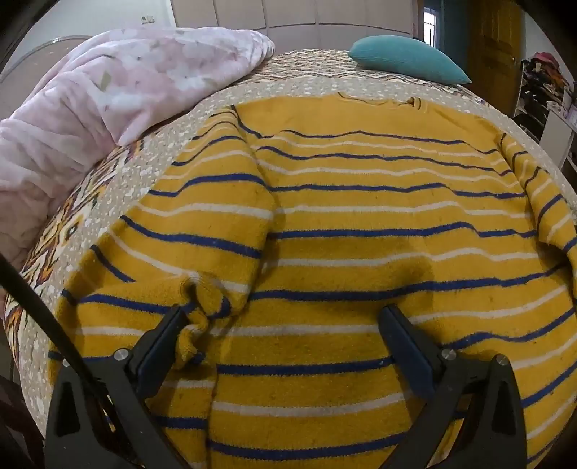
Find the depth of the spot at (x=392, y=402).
6.8 cm
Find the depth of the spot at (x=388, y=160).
15.8 cm
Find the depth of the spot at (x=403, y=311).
9.4 cm
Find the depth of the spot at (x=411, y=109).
21.1 cm
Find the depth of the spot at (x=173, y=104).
39.6 cm
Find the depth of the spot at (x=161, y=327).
8.2 cm
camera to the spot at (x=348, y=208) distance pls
13.1 cm
